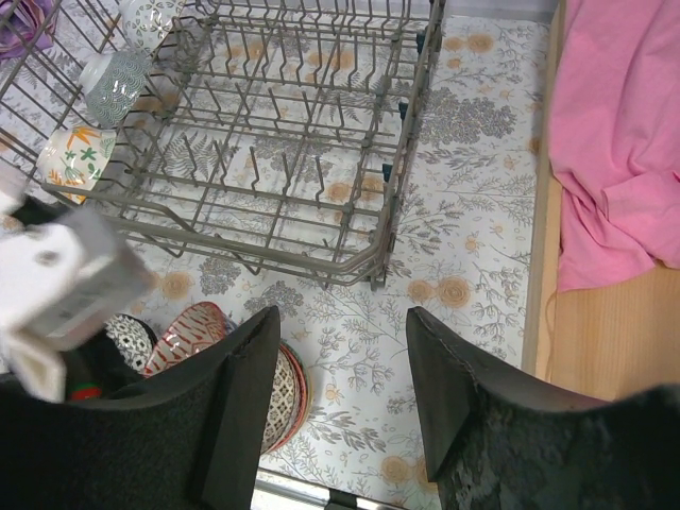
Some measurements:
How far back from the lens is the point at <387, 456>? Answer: around 17.7 inches
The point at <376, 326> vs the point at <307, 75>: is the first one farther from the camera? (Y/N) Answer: N
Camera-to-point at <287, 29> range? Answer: around 26.9 inches
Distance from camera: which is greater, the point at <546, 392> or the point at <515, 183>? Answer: the point at <515, 183>
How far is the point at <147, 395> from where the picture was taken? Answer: around 2.7 inches
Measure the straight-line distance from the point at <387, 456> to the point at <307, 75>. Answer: around 21.7 inches
